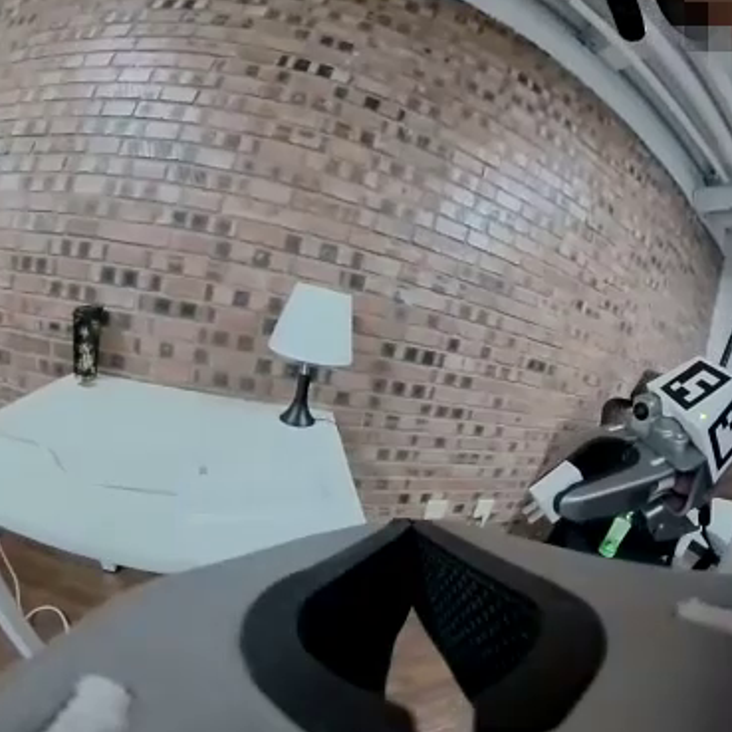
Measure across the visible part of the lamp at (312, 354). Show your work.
Physical span ≈ 17.1 cm
Endpoints: (276, 354), (350, 354)
Span in pixels = 350 - 276 = 74 px
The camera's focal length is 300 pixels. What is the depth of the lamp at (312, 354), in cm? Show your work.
Depth = focal length · physical span / span in pixels = 300 · 17.1 / 74 = 69.3 cm
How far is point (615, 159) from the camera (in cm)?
102.7
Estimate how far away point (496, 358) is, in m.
1.070
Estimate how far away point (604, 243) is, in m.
1.112
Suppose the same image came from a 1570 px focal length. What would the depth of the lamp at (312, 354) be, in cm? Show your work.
Depth = focal length · physical span / span in pixels = 1570 · 17.1 / 74 = 362.8 cm
